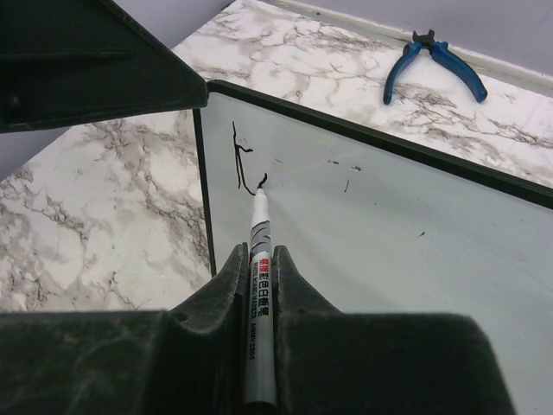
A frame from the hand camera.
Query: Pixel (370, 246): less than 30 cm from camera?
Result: Yes.
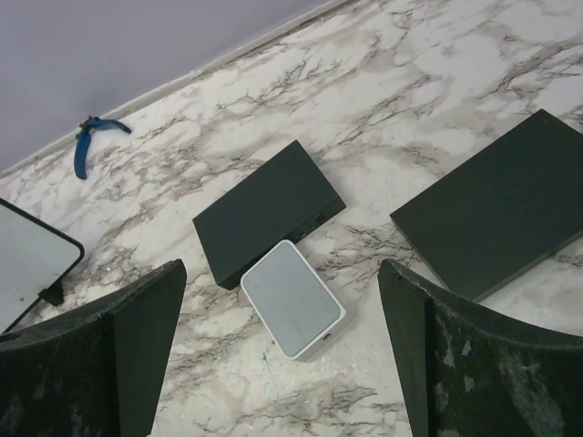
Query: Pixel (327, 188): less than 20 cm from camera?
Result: No.
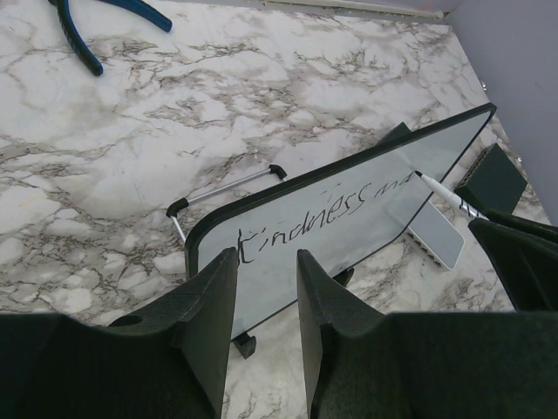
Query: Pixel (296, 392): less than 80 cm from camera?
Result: Yes.
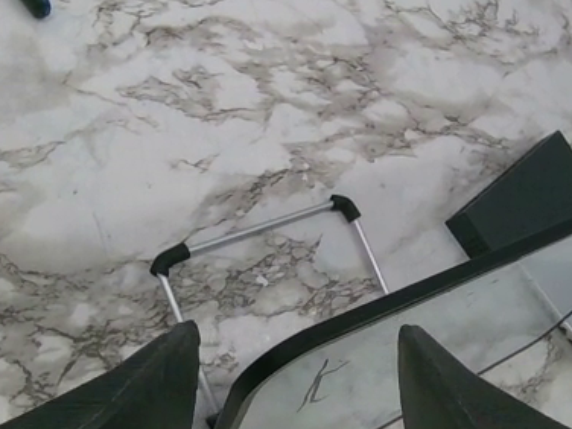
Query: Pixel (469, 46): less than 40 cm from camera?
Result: No.
